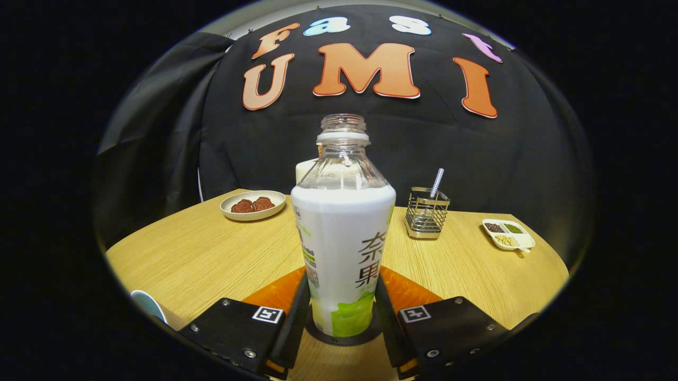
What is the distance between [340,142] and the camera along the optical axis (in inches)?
3.44

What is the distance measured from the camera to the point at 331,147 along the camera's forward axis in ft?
0.295

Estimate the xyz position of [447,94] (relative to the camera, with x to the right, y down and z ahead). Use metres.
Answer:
(0.356, -0.404, 0.407)

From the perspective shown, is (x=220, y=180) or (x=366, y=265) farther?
(x=220, y=180)

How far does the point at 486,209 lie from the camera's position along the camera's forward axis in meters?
0.491

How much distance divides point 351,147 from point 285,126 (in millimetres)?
644

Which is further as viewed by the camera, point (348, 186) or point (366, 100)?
point (366, 100)

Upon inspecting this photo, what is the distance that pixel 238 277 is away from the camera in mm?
208

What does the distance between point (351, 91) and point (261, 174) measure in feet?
1.772

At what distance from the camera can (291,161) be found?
652mm

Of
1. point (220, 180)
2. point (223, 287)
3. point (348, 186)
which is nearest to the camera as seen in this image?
point (348, 186)

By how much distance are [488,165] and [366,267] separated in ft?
2.078

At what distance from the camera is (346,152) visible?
0.090 m

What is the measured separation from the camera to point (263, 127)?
2.073 feet

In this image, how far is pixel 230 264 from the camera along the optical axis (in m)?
0.233

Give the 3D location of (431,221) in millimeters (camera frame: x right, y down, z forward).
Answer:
(185, 57, 327)

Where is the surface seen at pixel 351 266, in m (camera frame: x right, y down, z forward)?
(0.005, 0.043, 0.087)

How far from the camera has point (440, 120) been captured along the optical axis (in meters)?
0.451

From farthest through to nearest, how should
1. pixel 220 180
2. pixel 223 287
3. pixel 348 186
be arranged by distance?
pixel 220 180 > pixel 223 287 > pixel 348 186

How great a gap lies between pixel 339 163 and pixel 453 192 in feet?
1.874

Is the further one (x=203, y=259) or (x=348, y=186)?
(x=203, y=259)

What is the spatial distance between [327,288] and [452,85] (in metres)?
0.711

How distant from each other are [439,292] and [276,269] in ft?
0.829
